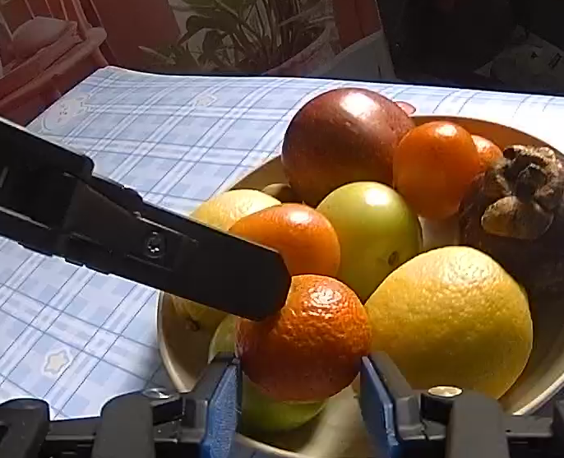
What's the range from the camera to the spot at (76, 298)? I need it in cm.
about 31.8 centimetres
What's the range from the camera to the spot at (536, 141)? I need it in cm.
about 25.1 centimetres
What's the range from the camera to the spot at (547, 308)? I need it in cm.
about 20.5 centimetres
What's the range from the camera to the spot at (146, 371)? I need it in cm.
about 26.4 centimetres
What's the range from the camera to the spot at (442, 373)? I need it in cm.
about 17.0 centimetres
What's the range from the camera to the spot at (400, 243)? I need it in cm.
about 22.7 centimetres
